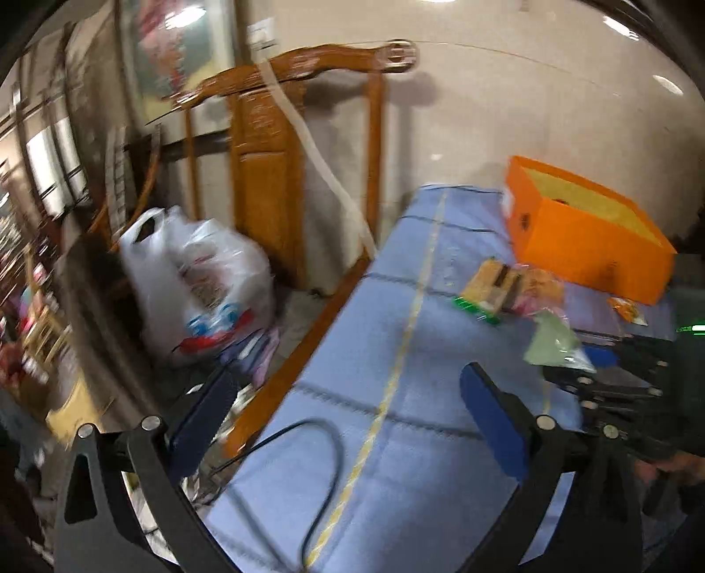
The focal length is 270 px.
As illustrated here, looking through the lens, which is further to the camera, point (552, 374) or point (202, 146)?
point (202, 146)

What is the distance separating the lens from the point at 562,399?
19.5 cm

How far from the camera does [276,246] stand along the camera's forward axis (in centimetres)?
62.5

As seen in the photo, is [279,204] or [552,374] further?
[279,204]

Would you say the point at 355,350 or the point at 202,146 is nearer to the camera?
the point at 355,350

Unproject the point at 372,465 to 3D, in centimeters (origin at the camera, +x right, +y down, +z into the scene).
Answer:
(2.0, 13.9, 18.3)

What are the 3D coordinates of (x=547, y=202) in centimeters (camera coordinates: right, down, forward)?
(24.5, -10.9, 25.5)

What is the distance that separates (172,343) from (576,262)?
0.681 meters

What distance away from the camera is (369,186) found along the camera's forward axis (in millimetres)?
453

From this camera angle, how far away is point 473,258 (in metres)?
0.353

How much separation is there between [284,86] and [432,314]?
49.0cm

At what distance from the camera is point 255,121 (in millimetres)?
482

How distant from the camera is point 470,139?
45.8cm

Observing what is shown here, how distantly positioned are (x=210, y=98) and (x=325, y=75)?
1.338ft

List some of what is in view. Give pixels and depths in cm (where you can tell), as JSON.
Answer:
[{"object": "orange box", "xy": [581, 243]}, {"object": "small orange packet", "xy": [625, 308]}, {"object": "blue-clothed table", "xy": [396, 334], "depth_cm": 27.3}, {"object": "black cable", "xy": [339, 462]}, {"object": "cracker pack", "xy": [489, 287], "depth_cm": 28.9}, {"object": "white plastic bag", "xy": [198, 282], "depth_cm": 50.3}]

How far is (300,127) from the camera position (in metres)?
0.460

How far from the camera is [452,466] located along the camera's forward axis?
0.174 meters

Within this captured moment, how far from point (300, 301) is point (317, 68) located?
51.1cm
